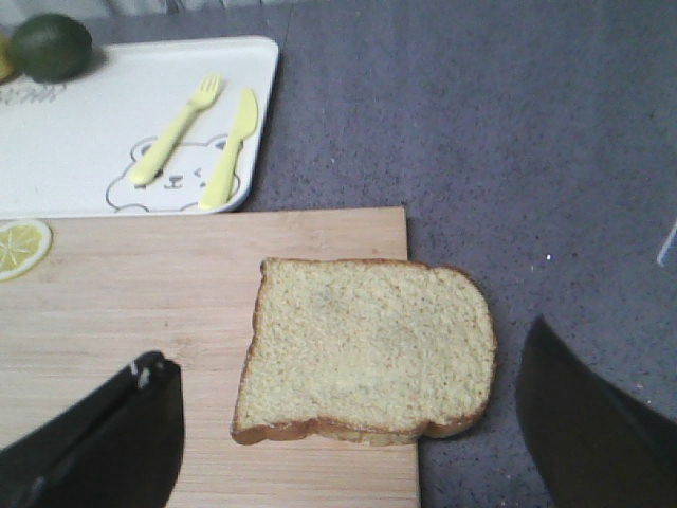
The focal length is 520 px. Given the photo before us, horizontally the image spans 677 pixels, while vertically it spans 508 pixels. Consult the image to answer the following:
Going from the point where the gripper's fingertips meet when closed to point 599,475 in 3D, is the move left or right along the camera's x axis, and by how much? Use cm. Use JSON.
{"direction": "right", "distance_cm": 3.9}

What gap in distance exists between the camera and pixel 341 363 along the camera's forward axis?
296 millimetres

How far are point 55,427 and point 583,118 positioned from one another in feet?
1.534

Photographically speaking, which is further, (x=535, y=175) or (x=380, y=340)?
(x=535, y=175)

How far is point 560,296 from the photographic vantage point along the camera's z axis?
34.3cm

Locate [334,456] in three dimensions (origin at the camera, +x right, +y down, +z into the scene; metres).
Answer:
(0.000, 0.115, 0.281)

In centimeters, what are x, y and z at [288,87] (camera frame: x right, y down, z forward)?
(-4.7, -15.5, 52.3)

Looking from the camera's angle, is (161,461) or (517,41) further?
(517,41)

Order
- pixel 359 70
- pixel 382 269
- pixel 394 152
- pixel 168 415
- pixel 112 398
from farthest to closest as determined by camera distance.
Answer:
pixel 359 70 > pixel 394 152 > pixel 382 269 > pixel 168 415 > pixel 112 398

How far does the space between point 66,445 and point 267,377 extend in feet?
0.727

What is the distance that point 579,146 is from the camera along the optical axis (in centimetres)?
42.9

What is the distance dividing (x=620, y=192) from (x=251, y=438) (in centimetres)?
31.6

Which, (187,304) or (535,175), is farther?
(535,175)

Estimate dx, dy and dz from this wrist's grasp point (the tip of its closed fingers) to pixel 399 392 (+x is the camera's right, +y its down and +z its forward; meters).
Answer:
(0.032, 0.049, 0.165)

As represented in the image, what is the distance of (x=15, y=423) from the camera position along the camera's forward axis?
0.308 m

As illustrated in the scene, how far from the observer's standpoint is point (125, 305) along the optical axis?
35.4cm

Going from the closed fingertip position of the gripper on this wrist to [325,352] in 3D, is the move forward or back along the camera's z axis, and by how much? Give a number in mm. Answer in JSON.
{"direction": "forward", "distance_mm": 185}

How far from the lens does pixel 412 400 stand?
0.910ft

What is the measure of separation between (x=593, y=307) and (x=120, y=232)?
1.106 feet

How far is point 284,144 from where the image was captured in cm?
46.8

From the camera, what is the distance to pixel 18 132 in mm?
512

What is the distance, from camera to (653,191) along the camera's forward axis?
1.282ft

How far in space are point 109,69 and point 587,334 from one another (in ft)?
1.738

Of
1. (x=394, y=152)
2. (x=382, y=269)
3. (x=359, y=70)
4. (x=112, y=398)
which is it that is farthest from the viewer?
(x=359, y=70)

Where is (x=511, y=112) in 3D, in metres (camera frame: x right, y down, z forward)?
(0.156, -0.114, 0.464)

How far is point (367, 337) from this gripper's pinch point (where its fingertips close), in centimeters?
19.1

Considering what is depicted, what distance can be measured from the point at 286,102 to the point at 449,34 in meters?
0.195
